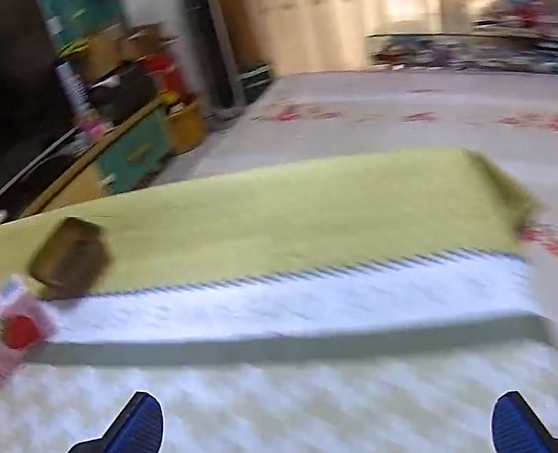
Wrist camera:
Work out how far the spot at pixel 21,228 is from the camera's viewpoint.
about 45.3 centimeters
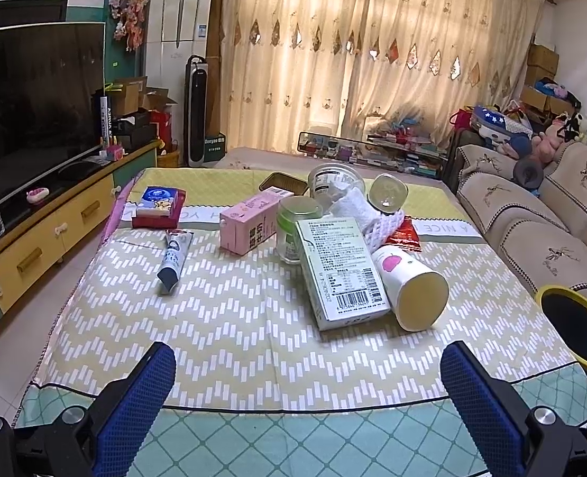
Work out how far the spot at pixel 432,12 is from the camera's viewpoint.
about 217.4 centimeters
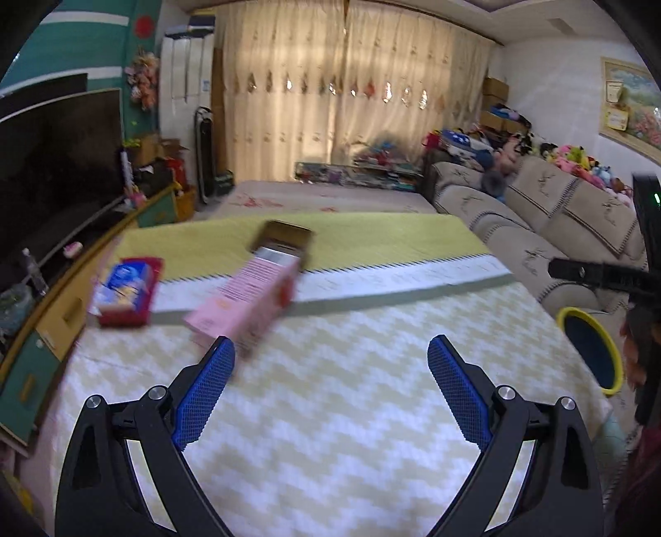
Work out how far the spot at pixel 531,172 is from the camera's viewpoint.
about 147.0 centimeters
